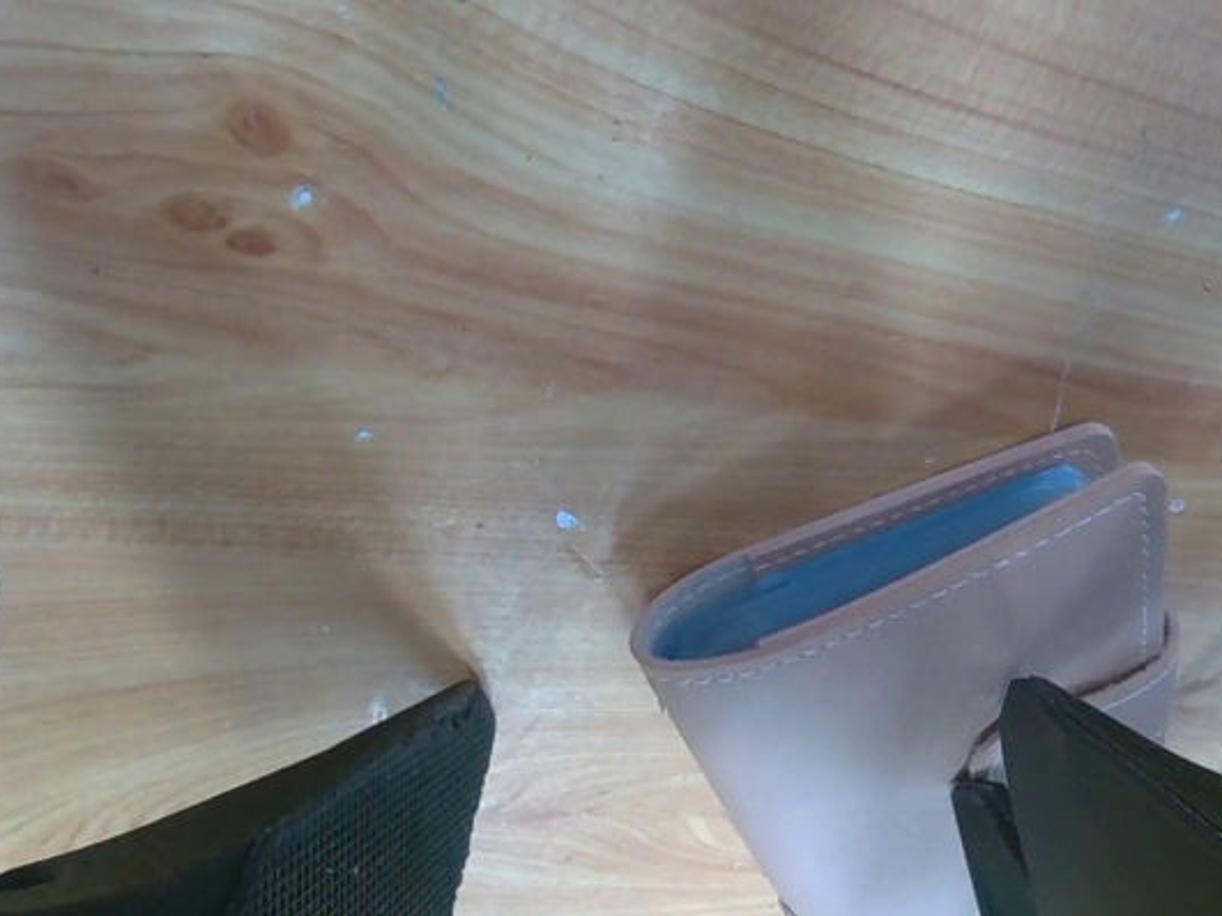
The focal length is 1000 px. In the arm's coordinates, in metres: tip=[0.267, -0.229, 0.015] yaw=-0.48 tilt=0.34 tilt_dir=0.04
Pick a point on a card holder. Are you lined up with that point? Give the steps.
Card holder: at (834, 650)
Spot straight below the gripper: (735, 686)
Error right in the image ~ 0.012 m
Error up in the image ~ 0.011 m
Image right, in the arm's axes = (cos(yaw), sin(yaw)) = (cos(-0.48), sin(-0.48)) = (0.887, -0.462)
Image up, in the arm's axes = (-sin(yaw), cos(yaw)) = (0.462, 0.887)
Move = error right * image right + error up * image up = 0.012 * (0.887, -0.462) + 0.011 * (0.462, 0.887) = (0.016, 0.004) m
Target = tip + move = (0.267, -0.229) + (0.016, 0.004) = (0.283, -0.225) m
Distance to move = sqrt(0.016**2 + 0.004**2) = 0.016 m
Lined up (within 0.02 m)? 0.016 < 0.02, so yes
